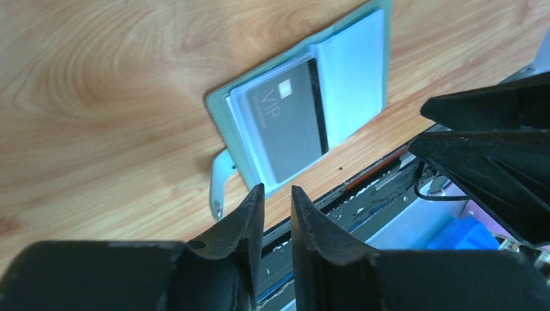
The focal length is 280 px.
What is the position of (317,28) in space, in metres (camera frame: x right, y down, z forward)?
(0.025, -0.088, 0.188)

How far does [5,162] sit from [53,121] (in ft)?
0.085

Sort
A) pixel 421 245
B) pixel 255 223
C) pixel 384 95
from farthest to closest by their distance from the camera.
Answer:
1. pixel 421 245
2. pixel 384 95
3. pixel 255 223

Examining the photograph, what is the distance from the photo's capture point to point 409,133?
349 millimetres

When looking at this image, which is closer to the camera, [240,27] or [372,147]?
[240,27]

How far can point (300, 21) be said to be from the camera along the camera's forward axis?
177 mm

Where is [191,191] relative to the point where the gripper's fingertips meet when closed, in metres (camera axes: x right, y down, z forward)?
(-0.058, 0.005, 0.038)

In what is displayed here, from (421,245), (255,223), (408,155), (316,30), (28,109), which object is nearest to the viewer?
(255,223)

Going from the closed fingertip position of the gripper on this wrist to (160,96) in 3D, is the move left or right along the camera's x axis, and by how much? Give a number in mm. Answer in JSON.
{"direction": "left", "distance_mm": 62}

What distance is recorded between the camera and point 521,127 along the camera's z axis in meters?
0.159

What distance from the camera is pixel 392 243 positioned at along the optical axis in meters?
0.518

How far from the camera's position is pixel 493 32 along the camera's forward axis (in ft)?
1.193

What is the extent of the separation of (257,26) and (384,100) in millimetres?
152

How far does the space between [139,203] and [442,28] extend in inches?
12.54

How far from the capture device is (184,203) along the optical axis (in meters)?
0.189

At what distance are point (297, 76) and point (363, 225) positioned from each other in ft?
0.894

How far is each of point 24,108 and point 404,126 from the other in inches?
13.11

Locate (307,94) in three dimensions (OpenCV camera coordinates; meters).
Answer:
(0.019, -0.045, 0.197)

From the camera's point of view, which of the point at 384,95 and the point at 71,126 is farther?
the point at 384,95

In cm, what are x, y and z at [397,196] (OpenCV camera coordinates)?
(17.4, 5.7, 41.4)

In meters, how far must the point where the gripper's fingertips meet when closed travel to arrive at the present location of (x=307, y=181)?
0.118

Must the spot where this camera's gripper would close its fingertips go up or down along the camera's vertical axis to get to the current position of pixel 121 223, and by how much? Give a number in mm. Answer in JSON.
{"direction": "down", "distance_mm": 21}

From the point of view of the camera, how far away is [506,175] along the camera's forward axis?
0.141m

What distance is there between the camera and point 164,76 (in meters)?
0.143

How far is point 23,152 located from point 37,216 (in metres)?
0.036

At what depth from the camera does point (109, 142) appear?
142 mm

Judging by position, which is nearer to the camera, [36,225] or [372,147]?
[36,225]
